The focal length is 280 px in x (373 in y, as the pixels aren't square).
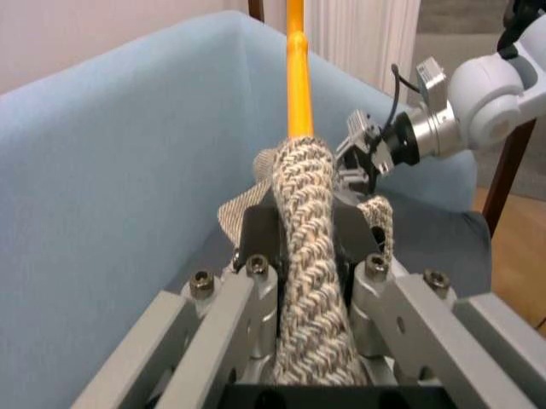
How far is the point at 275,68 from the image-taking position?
2.415ft

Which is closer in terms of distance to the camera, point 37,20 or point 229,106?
point 37,20

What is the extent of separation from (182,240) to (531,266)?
3.967ft

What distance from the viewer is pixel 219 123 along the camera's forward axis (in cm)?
73.1

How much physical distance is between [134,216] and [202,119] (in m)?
0.238

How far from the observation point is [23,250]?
16.38 inches

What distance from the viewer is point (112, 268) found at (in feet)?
1.782

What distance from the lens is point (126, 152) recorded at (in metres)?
0.536

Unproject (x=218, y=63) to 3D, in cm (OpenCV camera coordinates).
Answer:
(-13.2, -27.4, 70.0)

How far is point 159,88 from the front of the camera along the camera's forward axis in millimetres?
576

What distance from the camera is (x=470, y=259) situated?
56.6 centimetres

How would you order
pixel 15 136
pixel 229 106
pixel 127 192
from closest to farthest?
pixel 15 136 → pixel 127 192 → pixel 229 106

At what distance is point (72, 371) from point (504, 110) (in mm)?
788

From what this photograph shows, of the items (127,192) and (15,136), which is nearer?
(15,136)

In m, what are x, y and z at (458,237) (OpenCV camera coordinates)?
(0.412, 0.050, 0.598)

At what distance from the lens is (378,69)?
42.22 inches

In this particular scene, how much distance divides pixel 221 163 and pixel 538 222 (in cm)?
127.0
